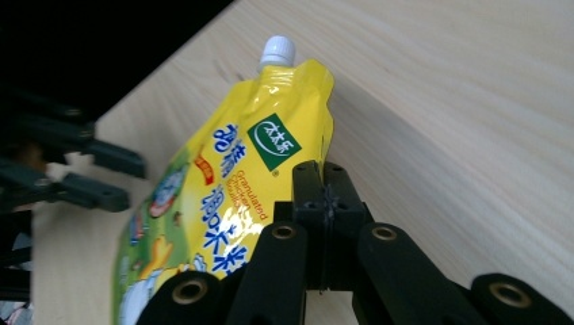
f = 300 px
Input: the camera and pixel [53, 205] more than 800 millimetres apart? Answer in JSON.
Output: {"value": false}
Input: I'm wondering how far pixel [80, 176] is from pixel [90, 138]. (in millimeters) Answer in JSON.
Output: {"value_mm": 27}
Input: Of pixel [259, 121] and pixel [80, 176], which has the smaller depth? Answer in JSON.
Output: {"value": "pixel [259, 121]"}
